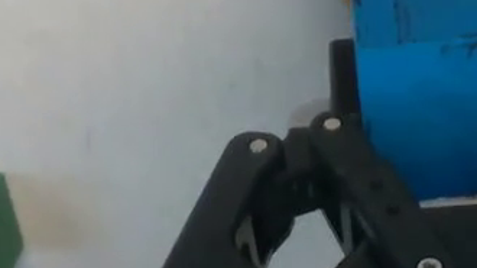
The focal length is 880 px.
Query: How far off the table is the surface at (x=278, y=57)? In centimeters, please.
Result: Its height is 0 centimeters.
